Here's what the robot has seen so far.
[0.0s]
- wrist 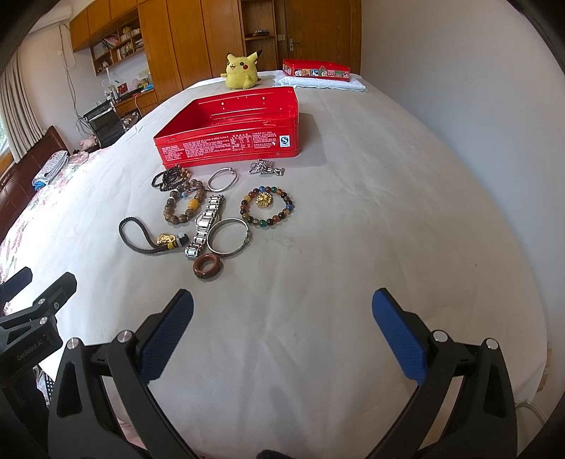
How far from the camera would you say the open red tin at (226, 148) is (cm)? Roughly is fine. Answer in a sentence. From where the picture was taken, the open red tin at (226, 148) is about 32 centimeters away.
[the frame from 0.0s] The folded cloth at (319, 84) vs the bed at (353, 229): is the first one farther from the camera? yes
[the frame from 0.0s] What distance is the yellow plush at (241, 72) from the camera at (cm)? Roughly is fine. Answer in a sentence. The z-distance from the camera to the yellow plush at (241, 72) is 64 centimeters.
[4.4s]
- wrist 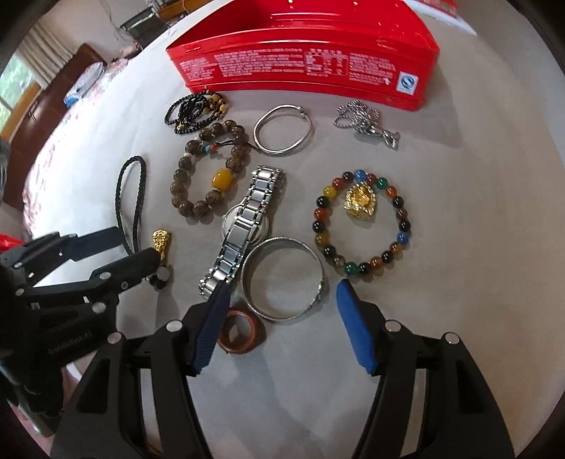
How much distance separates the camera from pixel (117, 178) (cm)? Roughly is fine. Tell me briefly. Measured from the camera, pixel (117, 178) is 18 centimeters away.
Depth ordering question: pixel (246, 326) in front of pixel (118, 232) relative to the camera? yes
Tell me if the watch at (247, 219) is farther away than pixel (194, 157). no
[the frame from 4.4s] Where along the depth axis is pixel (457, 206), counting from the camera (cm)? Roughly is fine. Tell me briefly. The range from the camera to pixel (457, 206) is 12 centimeters.
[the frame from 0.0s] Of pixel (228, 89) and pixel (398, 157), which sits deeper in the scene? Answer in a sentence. Checking pixel (228, 89) against pixel (398, 157), the farther from the camera turns out to be pixel (228, 89).
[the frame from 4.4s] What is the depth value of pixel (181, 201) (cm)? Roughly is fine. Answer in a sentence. Seen from the camera, pixel (181, 201) lies at a depth of 15 centimeters.
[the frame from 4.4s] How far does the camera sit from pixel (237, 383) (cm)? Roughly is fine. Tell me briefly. Pixel (237, 383) appears at a camera distance of 11 centimeters.
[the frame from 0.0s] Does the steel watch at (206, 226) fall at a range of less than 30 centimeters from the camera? yes
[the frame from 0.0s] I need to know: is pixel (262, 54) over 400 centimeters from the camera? no
